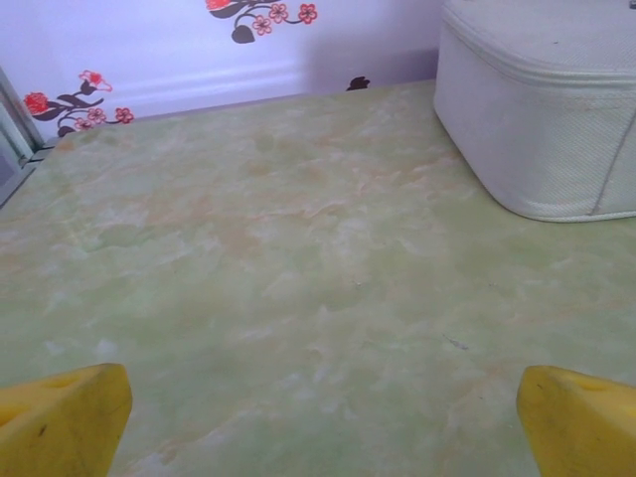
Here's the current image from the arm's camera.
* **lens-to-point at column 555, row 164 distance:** 8.7 in
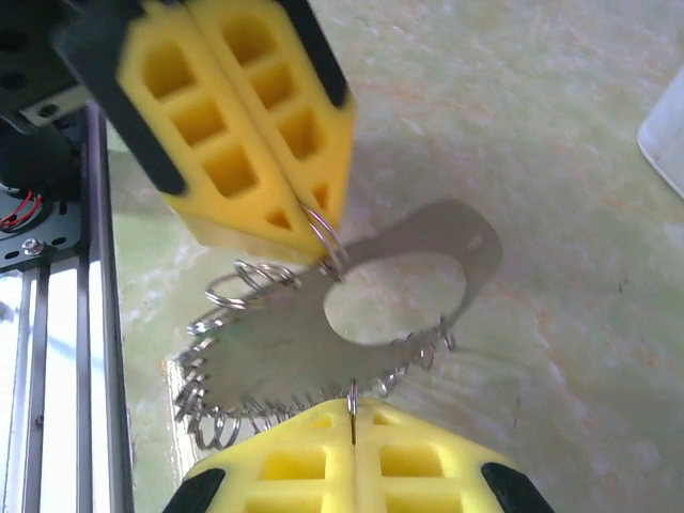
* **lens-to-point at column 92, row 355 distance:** 11.0 in
